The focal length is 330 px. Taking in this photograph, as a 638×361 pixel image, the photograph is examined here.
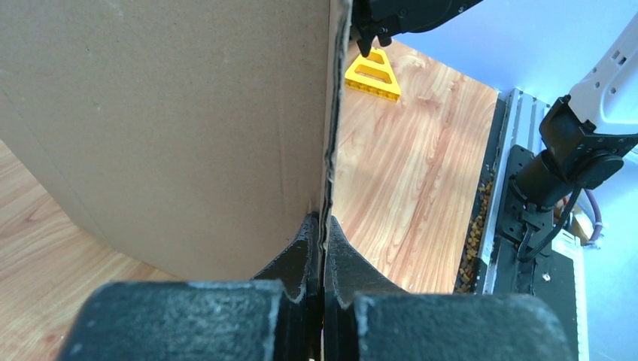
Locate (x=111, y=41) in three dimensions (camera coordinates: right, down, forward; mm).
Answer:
(-78, -52, 117)

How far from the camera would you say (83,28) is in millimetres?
117

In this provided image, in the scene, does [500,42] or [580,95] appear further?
[500,42]

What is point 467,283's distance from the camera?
1.207ft

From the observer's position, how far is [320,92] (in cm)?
9.9

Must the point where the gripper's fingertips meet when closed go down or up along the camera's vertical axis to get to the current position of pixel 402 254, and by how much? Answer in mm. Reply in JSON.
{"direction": "down", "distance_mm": 60}

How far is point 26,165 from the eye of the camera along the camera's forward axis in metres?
0.223

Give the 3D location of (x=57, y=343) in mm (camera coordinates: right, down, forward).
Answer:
(-196, 117, 235)

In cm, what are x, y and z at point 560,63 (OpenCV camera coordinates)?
(45.0, -23.0, 61.5)

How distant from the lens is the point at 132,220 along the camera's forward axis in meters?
0.225

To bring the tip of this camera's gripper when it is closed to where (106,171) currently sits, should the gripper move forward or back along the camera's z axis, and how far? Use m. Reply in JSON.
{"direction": "forward", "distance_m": 0.038}

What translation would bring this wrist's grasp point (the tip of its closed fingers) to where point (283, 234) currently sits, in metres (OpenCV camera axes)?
(-0.019, 0.008, 0.012)

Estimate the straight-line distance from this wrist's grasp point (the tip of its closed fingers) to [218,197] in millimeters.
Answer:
54

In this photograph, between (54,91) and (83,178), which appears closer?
(54,91)

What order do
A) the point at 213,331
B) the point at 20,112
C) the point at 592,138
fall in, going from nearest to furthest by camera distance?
the point at 213,331 < the point at 20,112 < the point at 592,138

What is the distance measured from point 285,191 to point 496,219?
0.375 metres

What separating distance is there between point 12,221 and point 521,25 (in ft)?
2.575

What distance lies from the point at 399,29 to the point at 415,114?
0.292 meters

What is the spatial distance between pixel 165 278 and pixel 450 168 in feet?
1.246

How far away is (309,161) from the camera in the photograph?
0.120 metres

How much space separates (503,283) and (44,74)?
1.405 ft

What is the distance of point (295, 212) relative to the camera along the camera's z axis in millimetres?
145

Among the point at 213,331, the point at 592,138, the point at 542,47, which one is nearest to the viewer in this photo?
the point at 213,331

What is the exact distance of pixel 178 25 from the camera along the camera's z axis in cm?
10.3

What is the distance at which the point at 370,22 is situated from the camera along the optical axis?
0.814 feet

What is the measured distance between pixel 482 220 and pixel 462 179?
0.063 meters

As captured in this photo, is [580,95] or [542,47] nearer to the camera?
[580,95]
